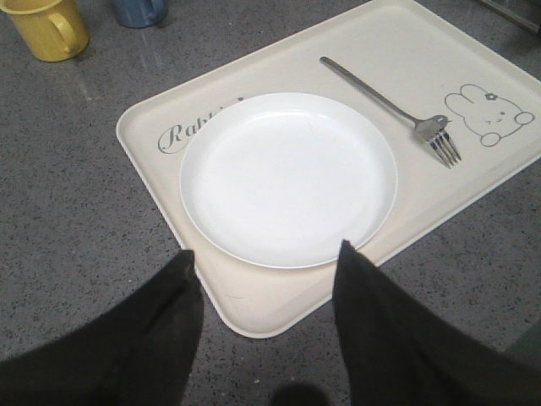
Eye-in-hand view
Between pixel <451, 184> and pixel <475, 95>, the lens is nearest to pixel <451, 184>.
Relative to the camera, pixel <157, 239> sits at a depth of 34.1 centimetres.
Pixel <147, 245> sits 33.8 centimetres from the camera.
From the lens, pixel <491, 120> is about 39.5 centimetres away.
